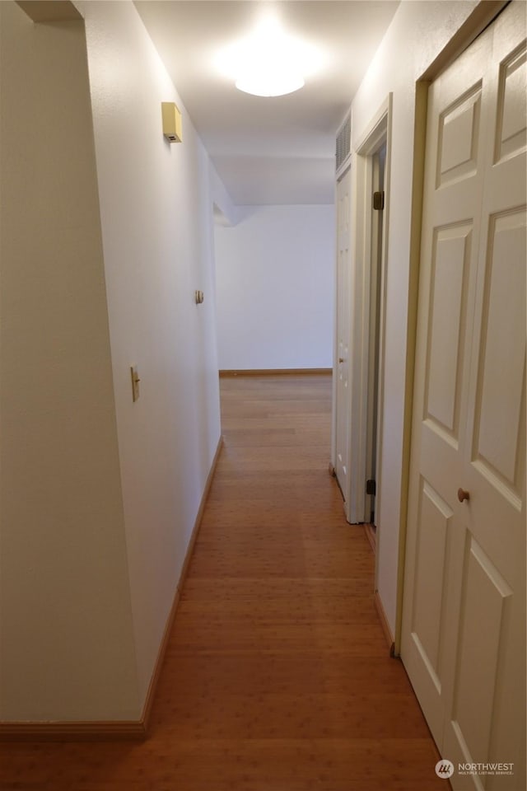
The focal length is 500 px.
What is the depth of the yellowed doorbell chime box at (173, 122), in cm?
217.0
